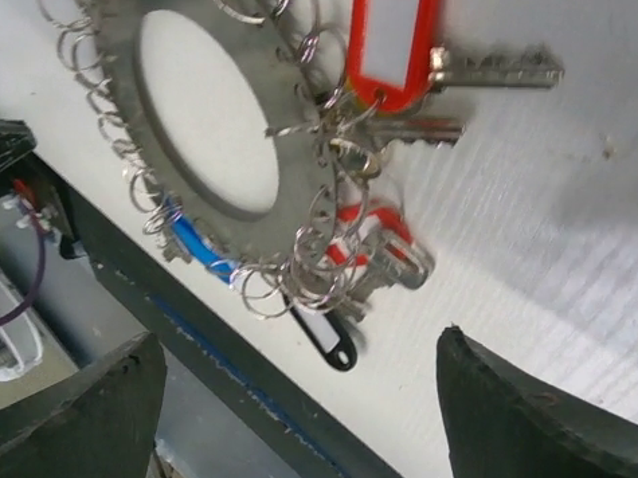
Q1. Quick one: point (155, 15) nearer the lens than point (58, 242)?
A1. yes

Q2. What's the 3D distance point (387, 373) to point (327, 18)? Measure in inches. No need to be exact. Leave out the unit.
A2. 6

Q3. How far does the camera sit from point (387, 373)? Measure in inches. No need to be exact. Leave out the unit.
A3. 10

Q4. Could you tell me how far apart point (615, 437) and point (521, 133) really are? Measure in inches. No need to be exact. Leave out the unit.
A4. 3

